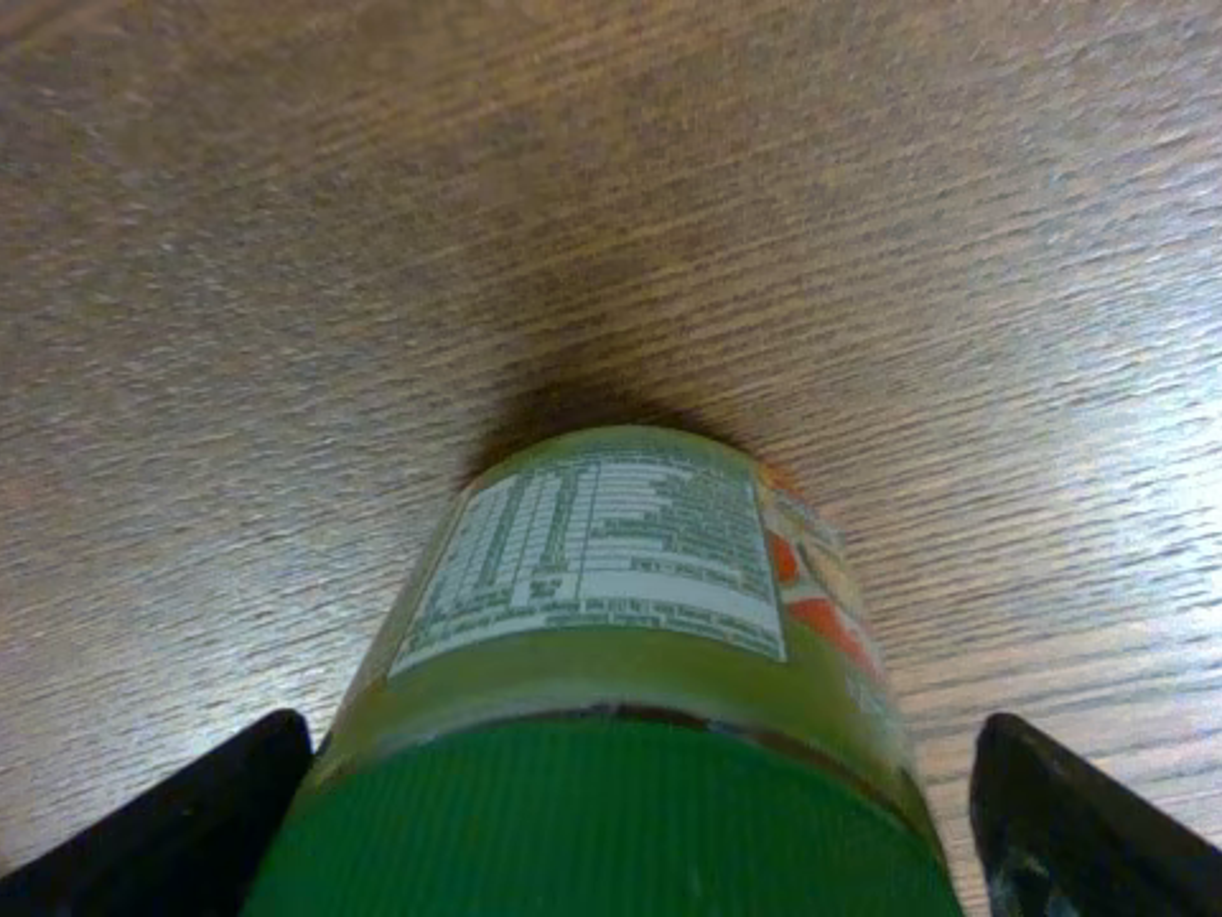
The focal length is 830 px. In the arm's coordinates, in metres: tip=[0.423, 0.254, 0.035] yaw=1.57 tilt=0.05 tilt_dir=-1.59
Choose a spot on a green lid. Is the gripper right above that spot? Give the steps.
Green lid: at (548, 816)
Going straight down, the gripper lands at: (646, 572)
Error right in the image ~ -0.004 m
Error up in the image ~ 0.023 m (measured in the arm's xy plane; from this camera angle, the point appears below the landing spot)
Image right, in the arm's axes = (cos(yaw), sin(yaw)) = (cos(1.57), sin(1.57)) = (0.001, 1.000)
Image up, in the arm's axes = (-sin(yaw), cos(yaw)) = (-1.000, 0.001)
Move = error right * image right + error up * image up = -0.004 * (0.001, 1.000) + 0.023 * (-1.000, 0.001) = (-0.023, -0.004) m
Goal = tip + move = (0.423, 0.254) + (-0.023, -0.004) = (0.400, 0.250) m
Distance to move = sqrt((-0.023)**2 + (-0.004)**2) = 0.023 m
Lined up (within 0.02 m)? 0.023 >= 0.02, so no
